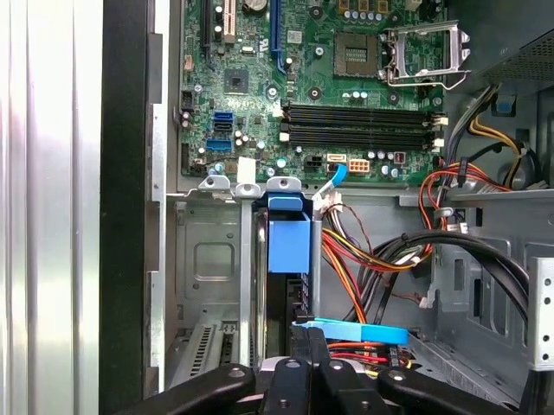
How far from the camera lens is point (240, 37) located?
31.2 cm

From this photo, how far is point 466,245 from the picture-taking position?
252mm

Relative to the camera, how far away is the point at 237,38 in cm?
31.1

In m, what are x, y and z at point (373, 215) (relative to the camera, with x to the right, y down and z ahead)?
(0.094, 0.004, 0.334)

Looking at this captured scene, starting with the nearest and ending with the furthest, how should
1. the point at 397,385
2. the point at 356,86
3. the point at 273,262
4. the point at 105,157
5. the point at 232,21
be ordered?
1. the point at 397,385
2. the point at 105,157
3. the point at 273,262
4. the point at 232,21
5. the point at 356,86

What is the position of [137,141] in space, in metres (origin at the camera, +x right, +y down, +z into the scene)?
(-0.061, -0.031, 0.149)

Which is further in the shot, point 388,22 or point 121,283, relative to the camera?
point 388,22

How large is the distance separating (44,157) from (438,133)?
35.9 centimetres

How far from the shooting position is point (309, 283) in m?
0.18

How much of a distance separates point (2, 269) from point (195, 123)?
219 mm

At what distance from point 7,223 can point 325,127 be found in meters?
0.30

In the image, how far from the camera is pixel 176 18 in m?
0.29

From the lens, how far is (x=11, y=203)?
307 millimetres

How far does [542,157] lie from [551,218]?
0.569ft

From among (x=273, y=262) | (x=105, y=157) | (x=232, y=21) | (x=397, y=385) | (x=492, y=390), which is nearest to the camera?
(x=397, y=385)

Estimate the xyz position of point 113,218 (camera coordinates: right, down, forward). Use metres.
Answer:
(-0.071, 0.003, 0.148)

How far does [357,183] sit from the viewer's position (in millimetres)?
329

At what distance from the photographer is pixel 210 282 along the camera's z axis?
0.32 metres

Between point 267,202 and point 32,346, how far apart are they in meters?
0.29

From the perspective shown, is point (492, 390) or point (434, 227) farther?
point (434, 227)

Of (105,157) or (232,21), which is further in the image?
(232,21)

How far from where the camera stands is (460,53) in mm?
303

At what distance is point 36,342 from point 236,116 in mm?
277
